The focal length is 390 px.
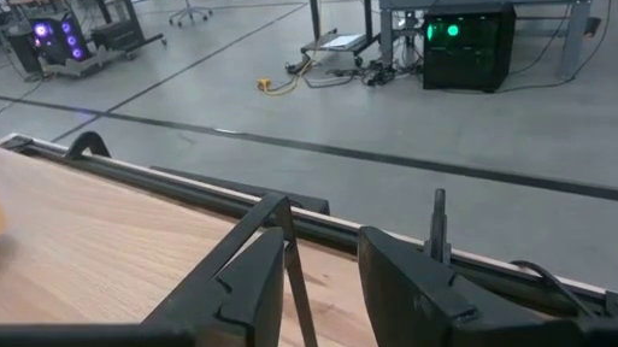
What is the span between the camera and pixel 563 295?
31.8 cm

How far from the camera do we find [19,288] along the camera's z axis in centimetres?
21.7

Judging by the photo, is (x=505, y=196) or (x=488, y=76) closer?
(x=505, y=196)

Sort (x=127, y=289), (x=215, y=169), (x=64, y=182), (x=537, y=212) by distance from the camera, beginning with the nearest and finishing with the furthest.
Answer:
1. (x=127, y=289)
2. (x=64, y=182)
3. (x=537, y=212)
4. (x=215, y=169)

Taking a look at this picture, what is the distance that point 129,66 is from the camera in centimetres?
406.9

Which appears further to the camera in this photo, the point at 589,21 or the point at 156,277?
the point at 589,21

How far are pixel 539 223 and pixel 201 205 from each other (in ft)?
4.739

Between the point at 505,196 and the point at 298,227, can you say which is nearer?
the point at 298,227

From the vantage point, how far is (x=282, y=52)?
12.138 ft

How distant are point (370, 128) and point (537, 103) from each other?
940 mm

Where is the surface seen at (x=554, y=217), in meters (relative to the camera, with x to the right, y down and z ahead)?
(0.931, 0.167, 1.541)

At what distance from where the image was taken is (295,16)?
466.4 centimetres

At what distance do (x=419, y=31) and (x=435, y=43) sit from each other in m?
0.184

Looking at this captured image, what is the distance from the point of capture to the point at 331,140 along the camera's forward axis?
2261 mm

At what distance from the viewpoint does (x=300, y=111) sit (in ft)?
8.652

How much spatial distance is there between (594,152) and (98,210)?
2.132 meters

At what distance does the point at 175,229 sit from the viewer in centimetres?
24.3

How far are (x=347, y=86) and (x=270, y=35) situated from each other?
5.707 feet

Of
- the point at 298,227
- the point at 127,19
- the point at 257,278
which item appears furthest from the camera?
the point at 127,19

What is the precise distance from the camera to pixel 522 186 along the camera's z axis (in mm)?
1716

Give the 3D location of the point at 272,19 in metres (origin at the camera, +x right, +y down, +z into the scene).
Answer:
(-0.448, -1.872, 4.738)

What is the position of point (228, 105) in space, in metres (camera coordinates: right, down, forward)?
(-0.607, -0.508, 2.891)

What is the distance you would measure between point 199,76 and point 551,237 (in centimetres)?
301.1
